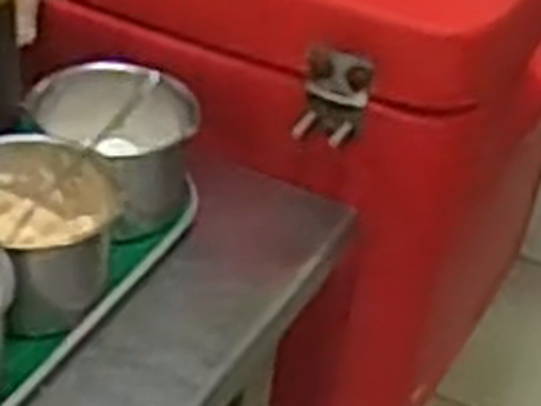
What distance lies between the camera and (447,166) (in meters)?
1.096

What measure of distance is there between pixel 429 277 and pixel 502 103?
192mm

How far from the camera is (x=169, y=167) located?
3.090 feet

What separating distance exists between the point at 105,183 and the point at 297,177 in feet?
0.820

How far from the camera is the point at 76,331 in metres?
0.844

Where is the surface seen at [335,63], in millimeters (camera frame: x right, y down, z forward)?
(49, -106, 1010)

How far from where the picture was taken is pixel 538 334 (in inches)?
83.38

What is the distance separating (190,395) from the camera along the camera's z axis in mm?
814

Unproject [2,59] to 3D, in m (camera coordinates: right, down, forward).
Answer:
(-0.176, -0.094, 0.856)

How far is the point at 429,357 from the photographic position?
130.9 cm

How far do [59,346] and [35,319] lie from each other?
2.9cm

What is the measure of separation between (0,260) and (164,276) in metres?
0.178

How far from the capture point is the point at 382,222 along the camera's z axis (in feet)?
3.611

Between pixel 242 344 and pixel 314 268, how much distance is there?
11.6cm

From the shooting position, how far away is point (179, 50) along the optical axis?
1.060m

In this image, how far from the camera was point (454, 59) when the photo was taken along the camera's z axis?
100.0 centimetres

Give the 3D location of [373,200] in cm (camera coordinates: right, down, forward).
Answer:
(8.4, -0.2, 108.1)

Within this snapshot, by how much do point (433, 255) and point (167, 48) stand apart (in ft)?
1.040
